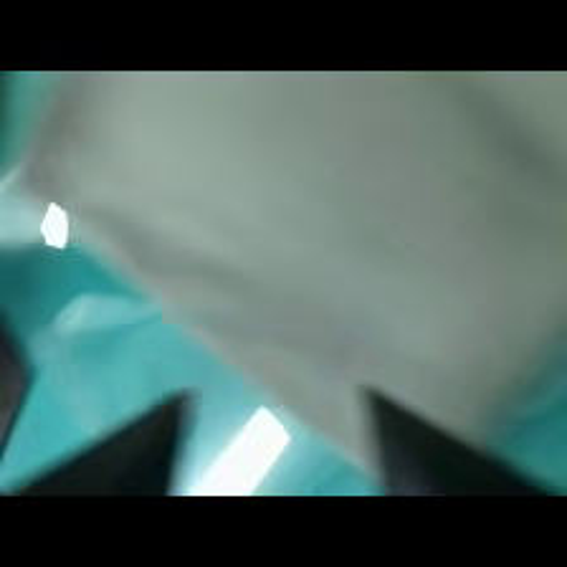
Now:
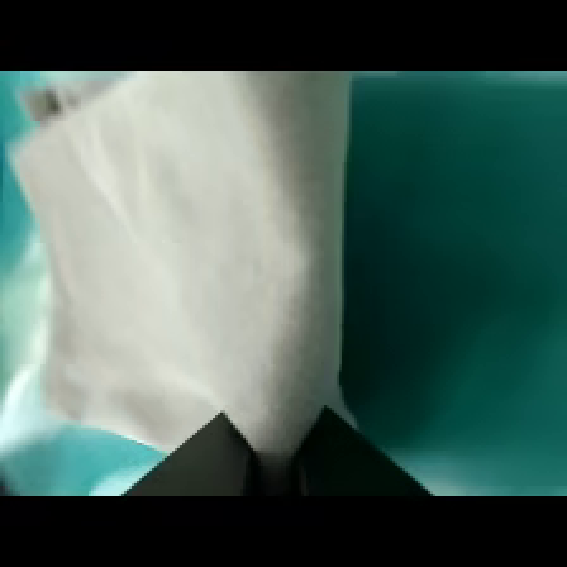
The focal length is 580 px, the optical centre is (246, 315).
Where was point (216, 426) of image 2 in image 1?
on the gripper
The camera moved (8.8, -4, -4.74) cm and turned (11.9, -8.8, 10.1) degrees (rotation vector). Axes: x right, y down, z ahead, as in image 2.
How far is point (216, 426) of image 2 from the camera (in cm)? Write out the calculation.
Match in image 1: it moves with the camera, so can't triangulate
Estimated depth ~ 13.5 cm
